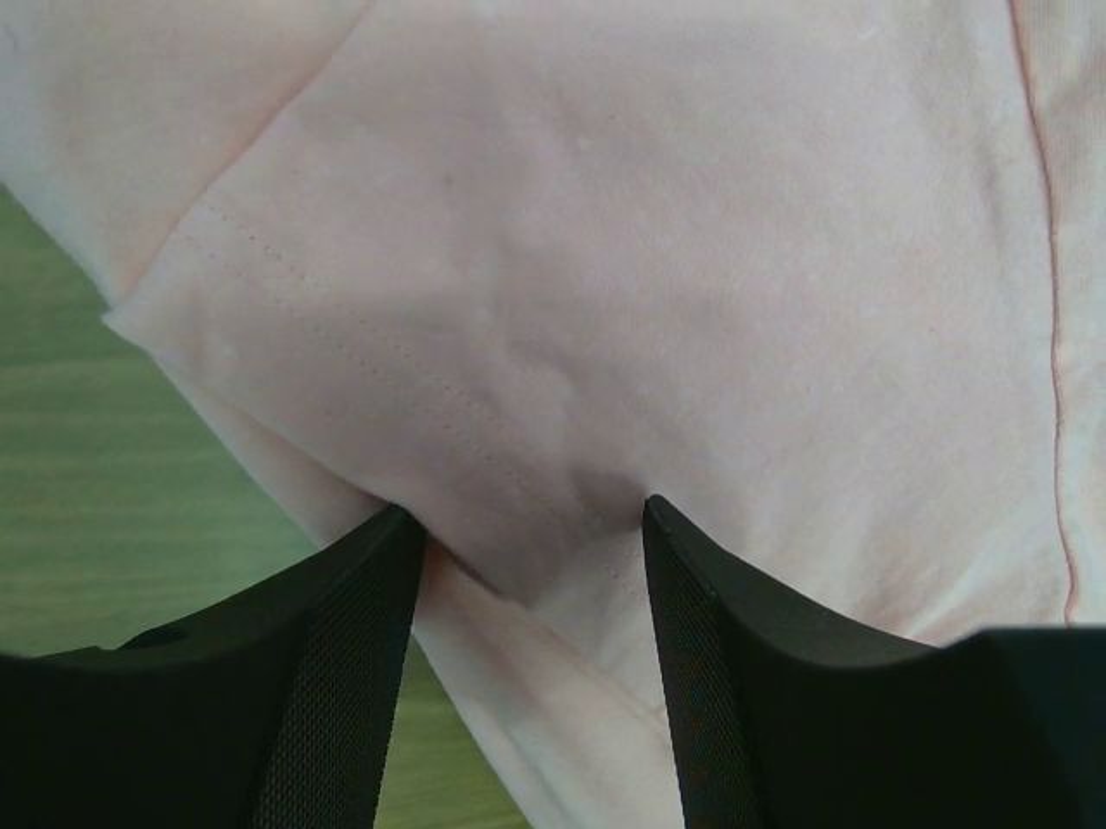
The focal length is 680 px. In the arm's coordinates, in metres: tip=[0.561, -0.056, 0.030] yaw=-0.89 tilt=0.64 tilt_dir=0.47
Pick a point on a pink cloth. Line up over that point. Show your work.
Pink cloth: pixel (692, 259)
Where the gripper would land: (528, 507)
Offset right in the picture ≈ 0.034 m
Offset up in the picture ≈ 0.053 m
Picture right, in the arm's axes = (cos(yaw), sin(yaw)) = (cos(-0.89), sin(-0.89)) = (0.629, -0.777)
Picture up, in the arm's axes = (-sin(yaw), cos(yaw)) = (0.777, 0.629)
Move = offset right · picture right + offset up · picture up = 0.034 · (0.629, -0.777) + 0.053 · (0.777, 0.629) = (0.063, 0.007) m
Goal = tip + move = (0.561, -0.056) + (0.063, 0.007) = (0.624, -0.049) m
Distance to move = √(0.063² + 0.007²) = 0.063 m
Lined up already (within 0.02 m)? 0.063 ≥ 0.02, so no
